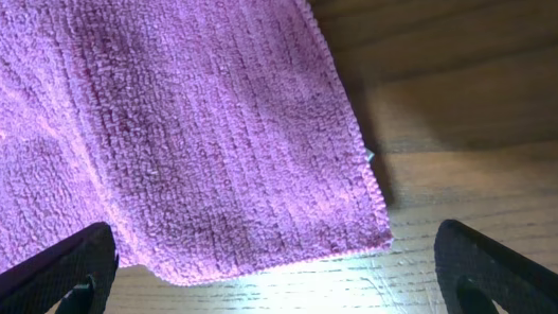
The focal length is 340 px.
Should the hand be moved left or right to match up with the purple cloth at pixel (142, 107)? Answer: left
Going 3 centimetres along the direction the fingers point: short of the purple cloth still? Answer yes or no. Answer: Yes
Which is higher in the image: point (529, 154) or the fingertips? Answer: Point (529, 154)
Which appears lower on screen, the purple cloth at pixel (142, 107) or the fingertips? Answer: The fingertips
